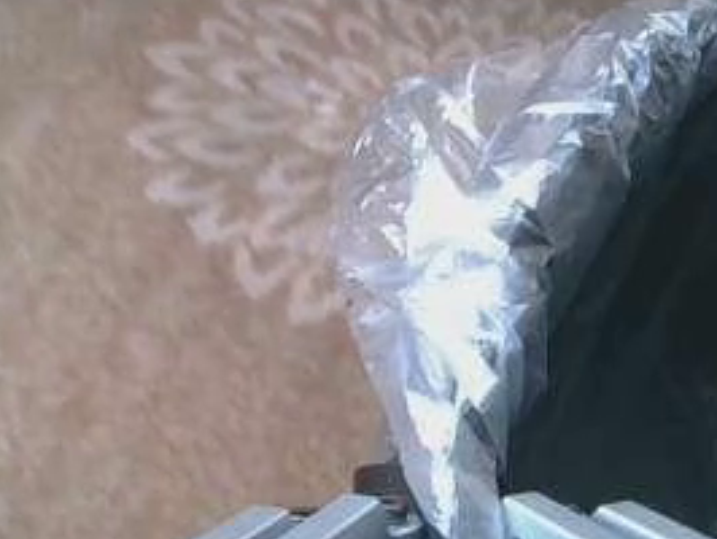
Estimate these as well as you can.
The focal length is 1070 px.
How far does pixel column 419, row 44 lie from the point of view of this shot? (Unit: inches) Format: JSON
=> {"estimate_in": 34.8}
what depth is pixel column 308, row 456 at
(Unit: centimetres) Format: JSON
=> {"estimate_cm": 61.1}
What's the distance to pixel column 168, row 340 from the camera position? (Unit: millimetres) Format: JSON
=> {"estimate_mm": 647}
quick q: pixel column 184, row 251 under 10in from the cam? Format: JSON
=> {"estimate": false}
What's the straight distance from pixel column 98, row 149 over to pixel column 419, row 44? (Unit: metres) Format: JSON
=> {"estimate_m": 0.291}
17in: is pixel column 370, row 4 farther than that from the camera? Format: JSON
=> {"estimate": true}
